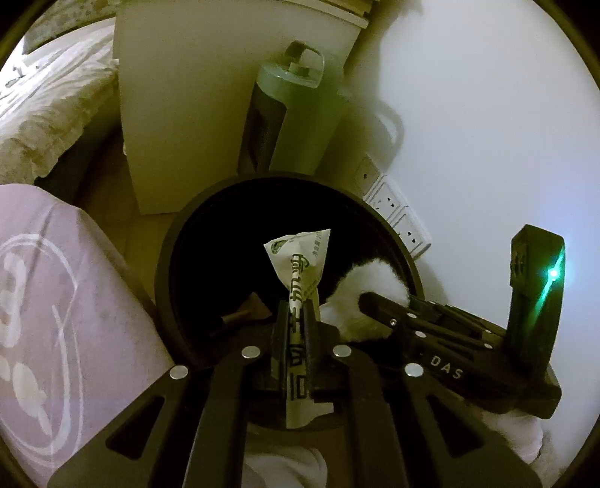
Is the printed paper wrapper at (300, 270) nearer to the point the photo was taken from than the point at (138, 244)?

yes

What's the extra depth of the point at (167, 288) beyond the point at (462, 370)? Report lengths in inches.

3

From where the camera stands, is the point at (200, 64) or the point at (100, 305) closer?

point at (100, 305)

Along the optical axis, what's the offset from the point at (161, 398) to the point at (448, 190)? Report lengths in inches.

11

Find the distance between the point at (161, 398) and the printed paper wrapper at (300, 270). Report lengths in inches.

4

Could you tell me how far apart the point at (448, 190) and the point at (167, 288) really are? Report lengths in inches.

17

